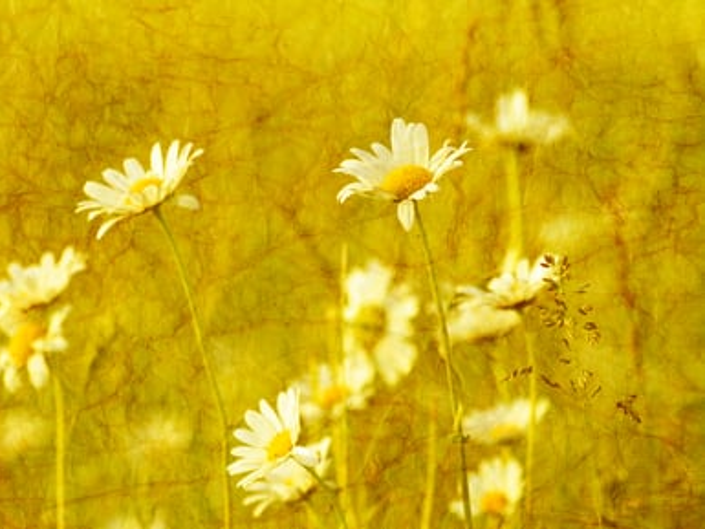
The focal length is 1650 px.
Straight-line distance, the green stem @ (530, 429) to the surface at (114, 169): 7 in.
The daisy flower @ (400, 169) lies at roughly 21 in from the camera.
From where the picture was taken, the green stem @ (530, 429) is about 23 in away.
The z-distance from the camera to the yellow pollen disc @ (405, 180) is 21 in.
The vector from the surface at (191, 425) to the daisy flower @ (400, 169) has a length of 5 in.
Looking through the camera, the surface at (96, 310) is about 23 in away.
